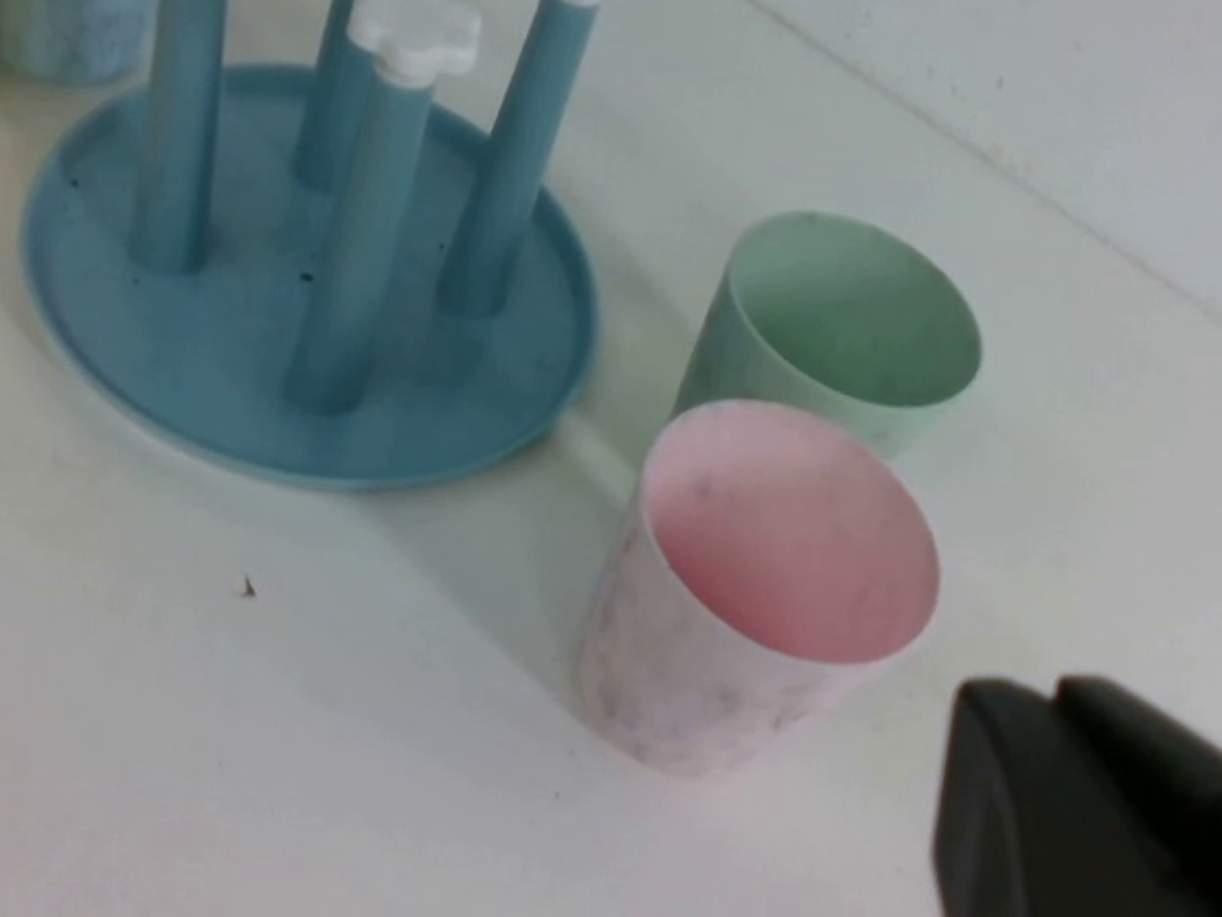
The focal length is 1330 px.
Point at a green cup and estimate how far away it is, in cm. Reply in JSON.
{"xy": [834, 323], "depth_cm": 42.3}
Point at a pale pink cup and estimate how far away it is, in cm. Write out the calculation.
Position in the image: (771, 575)
Endpoints: (702, 773), (830, 425)
Span in the image = sqrt((830 - 702)^2 + (773 - 425)^2) = 371 px
True span ≈ 9.9 cm
Depth = focal length * true span / span in the image = 1330 * 9.9 / 371 = 35.5 cm
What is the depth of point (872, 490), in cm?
34.4
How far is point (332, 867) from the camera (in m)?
0.324
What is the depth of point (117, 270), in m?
0.420
